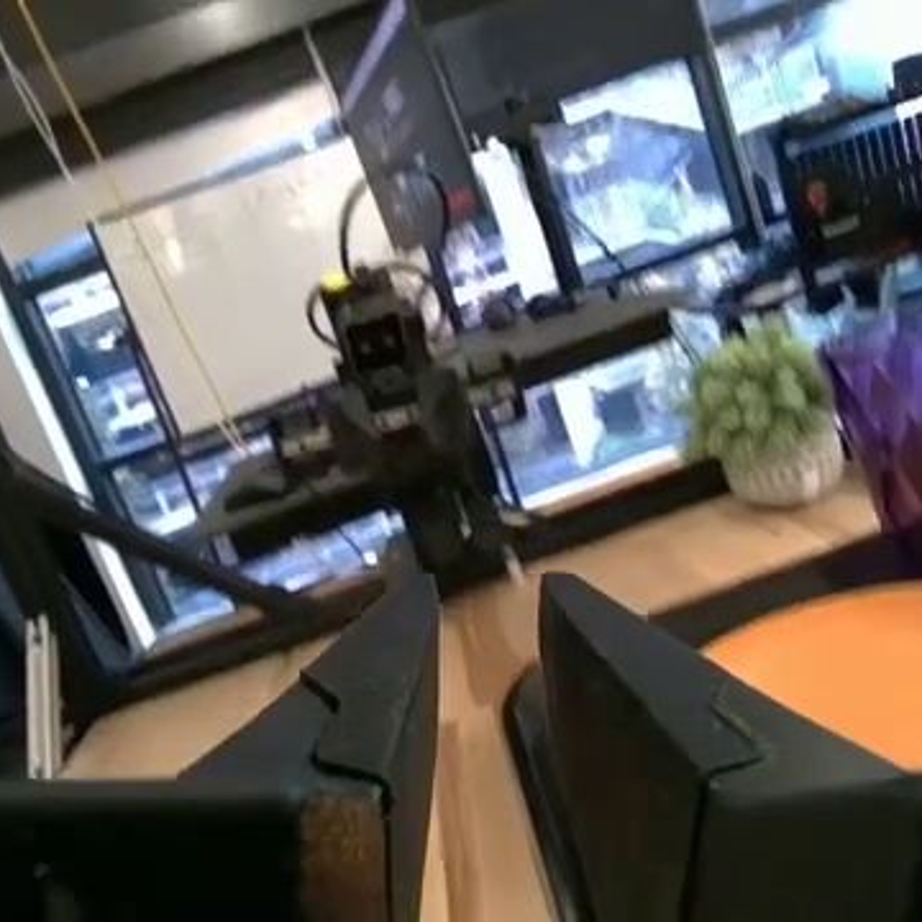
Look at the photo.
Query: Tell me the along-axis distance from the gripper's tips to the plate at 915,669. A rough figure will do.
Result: about 26 cm
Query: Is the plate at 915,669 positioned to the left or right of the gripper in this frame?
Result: right
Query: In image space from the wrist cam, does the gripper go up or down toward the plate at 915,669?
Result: down
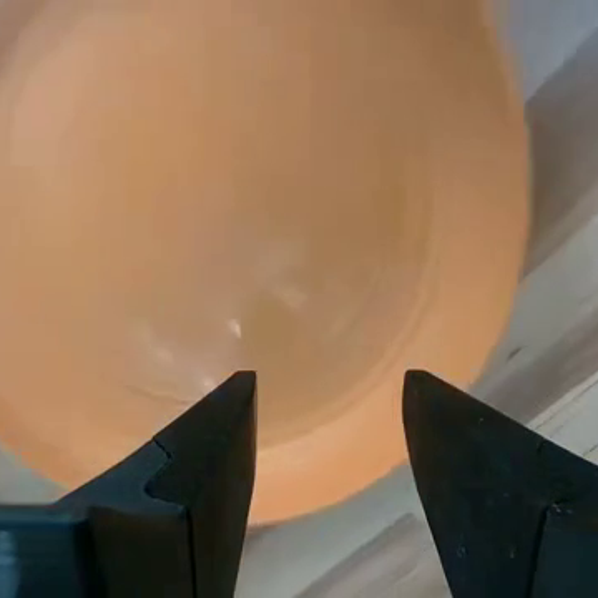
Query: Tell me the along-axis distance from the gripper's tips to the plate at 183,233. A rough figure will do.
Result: about 11 cm
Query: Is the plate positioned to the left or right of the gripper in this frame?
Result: left
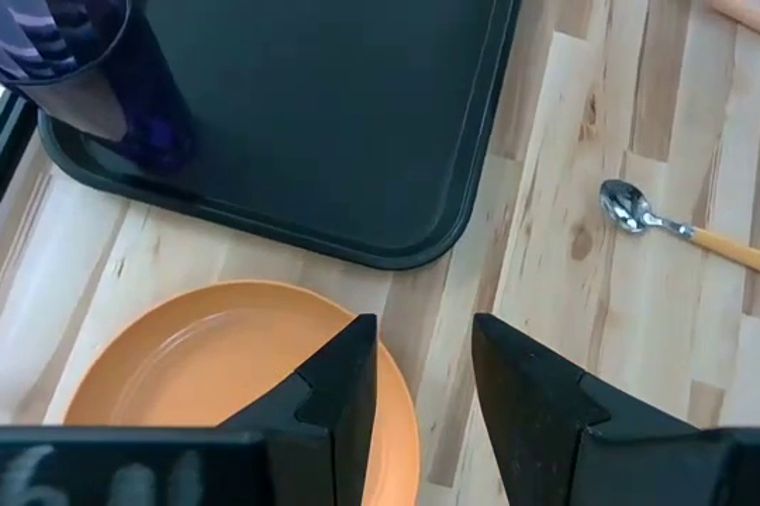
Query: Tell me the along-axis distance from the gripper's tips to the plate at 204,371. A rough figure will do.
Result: about 20 cm
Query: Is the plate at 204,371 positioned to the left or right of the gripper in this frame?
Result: left
